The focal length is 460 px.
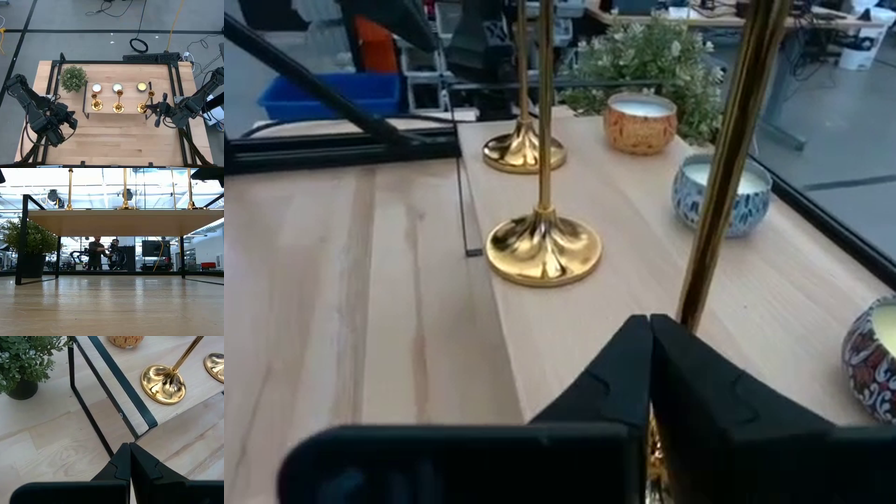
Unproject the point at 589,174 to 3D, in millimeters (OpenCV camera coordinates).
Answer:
(24, -60, 353)

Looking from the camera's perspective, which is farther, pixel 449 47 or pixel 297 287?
pixel 449 47

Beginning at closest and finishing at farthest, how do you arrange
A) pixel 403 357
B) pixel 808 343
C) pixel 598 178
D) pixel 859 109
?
pixel 808 343, pixel 598 178, pixel 403 357, pixel 859 109

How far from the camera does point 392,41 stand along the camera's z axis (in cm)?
234.5

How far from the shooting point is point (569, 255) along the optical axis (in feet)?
0.834

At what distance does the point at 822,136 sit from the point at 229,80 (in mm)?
4113

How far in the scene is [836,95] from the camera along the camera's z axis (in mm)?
3761

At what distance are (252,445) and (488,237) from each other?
0.226 m

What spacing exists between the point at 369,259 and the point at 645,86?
0.349m

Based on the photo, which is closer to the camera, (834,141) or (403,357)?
(403,357)

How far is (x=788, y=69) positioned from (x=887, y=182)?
0.942m

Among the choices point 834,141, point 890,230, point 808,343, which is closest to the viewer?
point 808,343

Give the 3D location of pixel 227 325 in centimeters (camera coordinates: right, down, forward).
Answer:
(-28.9, 6.4, 42.3)

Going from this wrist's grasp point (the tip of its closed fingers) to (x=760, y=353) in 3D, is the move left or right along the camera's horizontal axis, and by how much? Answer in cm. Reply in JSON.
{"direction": "right", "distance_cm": 7.6}

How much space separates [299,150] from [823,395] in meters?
0.707

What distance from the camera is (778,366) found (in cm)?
20.6

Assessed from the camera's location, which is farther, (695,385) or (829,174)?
(829,174)

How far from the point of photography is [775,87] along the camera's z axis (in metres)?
2.917

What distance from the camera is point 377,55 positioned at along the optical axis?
2.458 m

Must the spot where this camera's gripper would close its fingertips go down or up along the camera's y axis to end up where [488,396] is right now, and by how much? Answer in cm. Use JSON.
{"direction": "down", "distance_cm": 9.5}

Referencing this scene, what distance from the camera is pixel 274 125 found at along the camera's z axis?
75.1 centimetres

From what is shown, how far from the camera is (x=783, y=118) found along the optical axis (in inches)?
129.56

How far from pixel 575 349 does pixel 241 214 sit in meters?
0.523

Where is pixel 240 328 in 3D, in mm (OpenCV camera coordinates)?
(-277, 67, 420)

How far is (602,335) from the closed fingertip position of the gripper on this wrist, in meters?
0.114

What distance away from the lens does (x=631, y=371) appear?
74 millimetres

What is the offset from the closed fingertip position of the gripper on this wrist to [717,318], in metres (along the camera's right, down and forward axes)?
(0.061, 0.015, 0.122)
